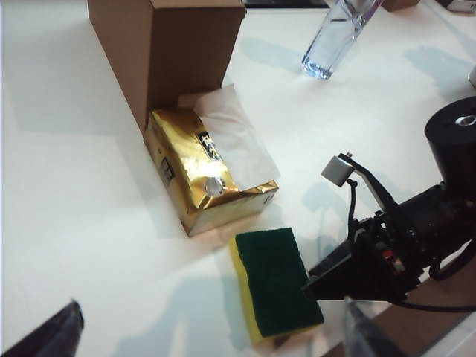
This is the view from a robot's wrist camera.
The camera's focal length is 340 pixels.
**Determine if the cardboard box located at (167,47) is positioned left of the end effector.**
Yes.

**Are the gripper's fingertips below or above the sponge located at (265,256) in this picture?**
Below.

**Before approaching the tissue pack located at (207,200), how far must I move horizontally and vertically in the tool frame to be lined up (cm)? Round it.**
left 3, down 10

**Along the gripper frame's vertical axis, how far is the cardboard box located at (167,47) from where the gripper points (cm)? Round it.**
up 3

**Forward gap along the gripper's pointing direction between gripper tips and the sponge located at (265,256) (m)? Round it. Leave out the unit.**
0.20

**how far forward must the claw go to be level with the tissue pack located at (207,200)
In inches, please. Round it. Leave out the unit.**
8

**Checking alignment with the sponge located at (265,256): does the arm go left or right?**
right

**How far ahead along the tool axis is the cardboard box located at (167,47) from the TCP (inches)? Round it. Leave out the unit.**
11

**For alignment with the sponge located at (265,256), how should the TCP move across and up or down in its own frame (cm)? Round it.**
right 3, down 16

